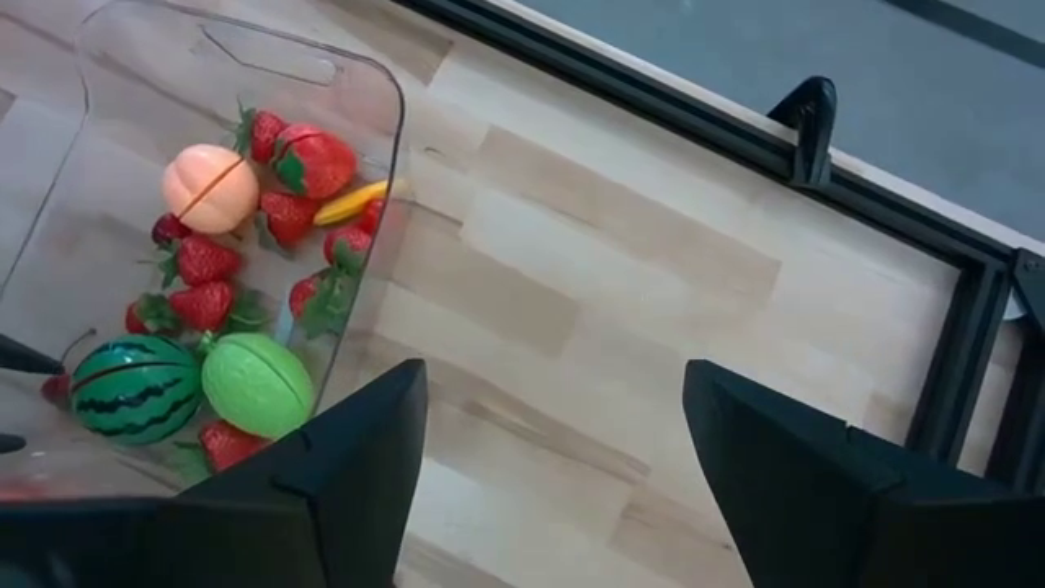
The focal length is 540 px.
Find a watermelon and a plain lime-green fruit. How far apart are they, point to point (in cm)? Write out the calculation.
Watermelon: at (137, 389), depth ≈ 27.6 cm
Plain lime-green fruit: at (257, 381), depth ≈ 29.3 cm
Gap across the image ≈ 5.5 cm
Depth gap = 29.3 − 27.6 = 1.7 cm
Total distance = √(gap across the image² + depth gap²) = √(5.5² + 1.7²) = 5.8 cm
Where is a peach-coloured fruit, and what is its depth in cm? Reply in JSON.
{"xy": [209, 187], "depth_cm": 31.2}
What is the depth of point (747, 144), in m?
0.365
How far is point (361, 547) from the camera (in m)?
0.071
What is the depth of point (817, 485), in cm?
6.9
